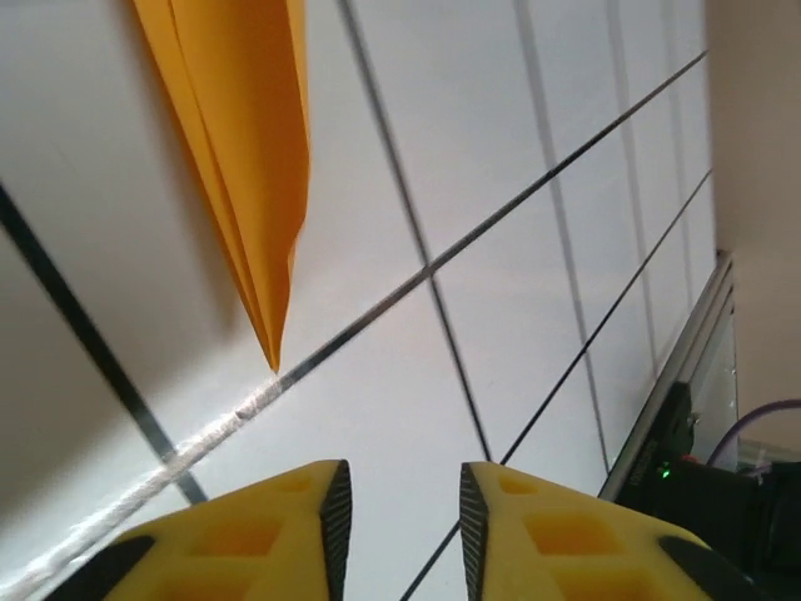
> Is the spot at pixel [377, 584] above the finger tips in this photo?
No.
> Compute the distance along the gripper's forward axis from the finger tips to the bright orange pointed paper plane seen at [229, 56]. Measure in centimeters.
It's 6.1 centimeters.
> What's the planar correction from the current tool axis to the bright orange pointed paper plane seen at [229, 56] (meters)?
It's 0.042 meters left and 0.073 meters up.
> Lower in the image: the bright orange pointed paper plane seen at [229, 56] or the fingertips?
The fingertips are lower in the image.
